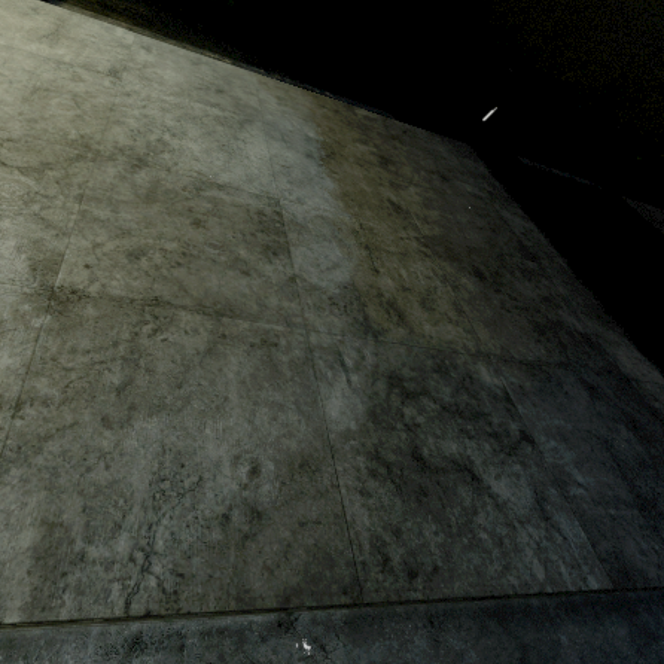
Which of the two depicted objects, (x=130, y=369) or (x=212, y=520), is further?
(x=130, y=369)

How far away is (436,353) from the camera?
2.93 meters

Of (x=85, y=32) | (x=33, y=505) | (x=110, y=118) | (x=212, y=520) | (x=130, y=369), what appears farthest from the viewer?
(x=85, y=32)

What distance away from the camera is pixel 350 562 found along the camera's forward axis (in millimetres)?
1876

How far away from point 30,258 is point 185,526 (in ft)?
4.62

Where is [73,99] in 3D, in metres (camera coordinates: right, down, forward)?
(-1.86, -1.68, 3.09)

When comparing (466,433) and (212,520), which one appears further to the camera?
(466,433)

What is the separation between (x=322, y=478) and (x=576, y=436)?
5.58 feet

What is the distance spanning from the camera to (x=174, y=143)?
3.26 metres

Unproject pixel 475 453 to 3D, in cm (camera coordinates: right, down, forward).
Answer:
(69, 58, 253)

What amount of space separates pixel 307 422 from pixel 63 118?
2.58 m

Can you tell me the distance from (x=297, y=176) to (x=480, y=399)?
7.02ft

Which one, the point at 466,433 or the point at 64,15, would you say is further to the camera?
the point at 64,15

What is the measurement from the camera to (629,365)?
151 inches

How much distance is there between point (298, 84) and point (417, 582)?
7.23m

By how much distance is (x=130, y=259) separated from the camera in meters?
2.35

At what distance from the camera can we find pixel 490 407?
281 centimetres

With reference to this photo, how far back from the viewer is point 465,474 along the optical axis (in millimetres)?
2405

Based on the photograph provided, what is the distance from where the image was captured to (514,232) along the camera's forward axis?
15.5 ft

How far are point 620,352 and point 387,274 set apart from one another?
198 cm

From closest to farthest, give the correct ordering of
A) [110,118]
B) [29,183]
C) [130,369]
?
1. [130,369]
2. [29,183]
3. [110,118]

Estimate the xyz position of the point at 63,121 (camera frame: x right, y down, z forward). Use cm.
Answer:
(-179, -141, 287)

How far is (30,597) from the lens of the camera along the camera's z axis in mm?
1372
